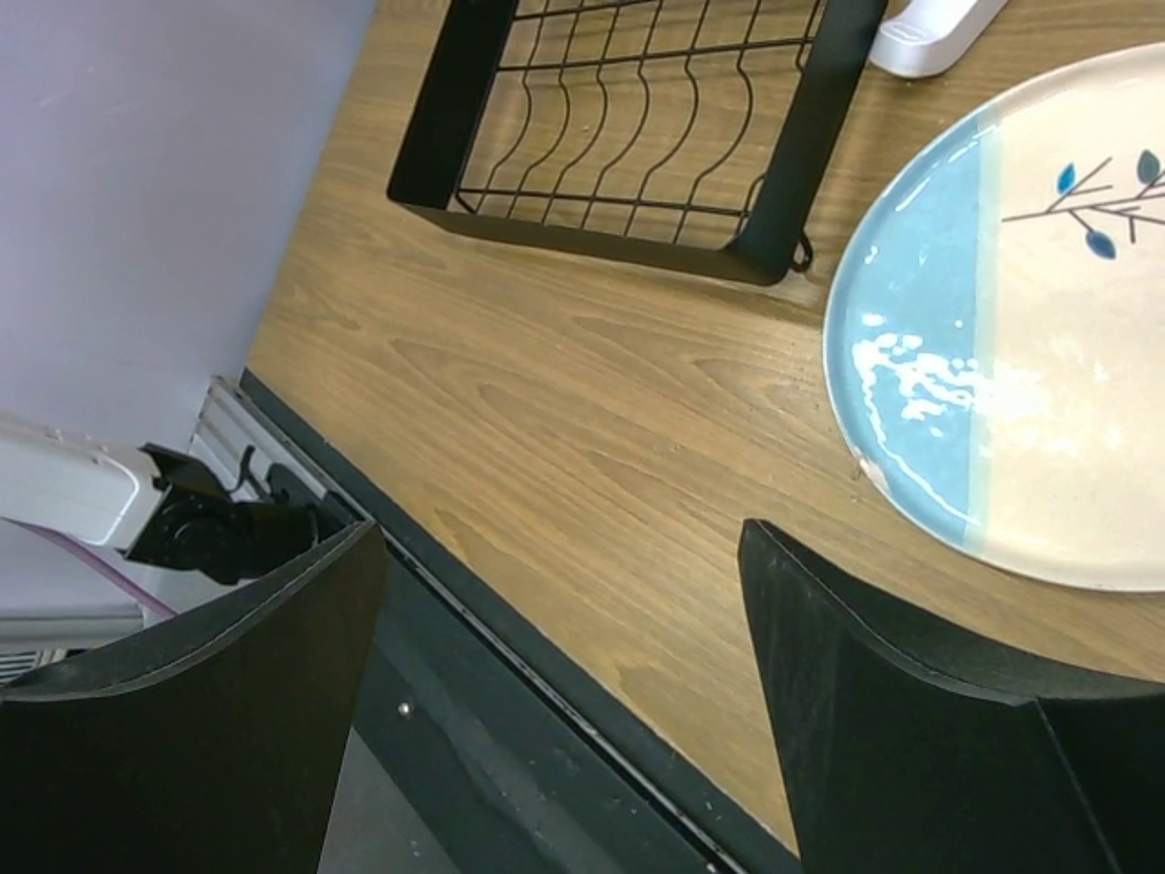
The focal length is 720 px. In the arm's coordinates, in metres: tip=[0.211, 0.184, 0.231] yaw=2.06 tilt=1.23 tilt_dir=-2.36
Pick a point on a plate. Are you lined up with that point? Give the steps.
Plate: pixel (996, 310)
Where the gripper would land, going straight down: (882, 582)
Offset right in the image ≈ 0.062 m
Offset up in the image ≈ 0.108 m
Image right, in the arm's axes = (cos(yaw), sin(yaw)) = (cos(2.06), sin(2.06)) = (-0.470, 0.883)
Image up, in the arm's axes = (-sin(yaw), cos(yaw)) = (-0.883, -0.470)
Move = offset right × image right + offset up × image up = 0.062 × (-0.470, 0.883) + 0.108 × (-0.883, -0.470) = (-0.125, 0.004) m
New position = tip + move = (0.211, 0.184) + (-0.125, 0.004) = (0.086, 0.188) m
Length of the move = √((-0.125)² + 0.004²) = 0.125 m
Lined up (within 0.02 m)? 0.125 ≥ 0.02, so no
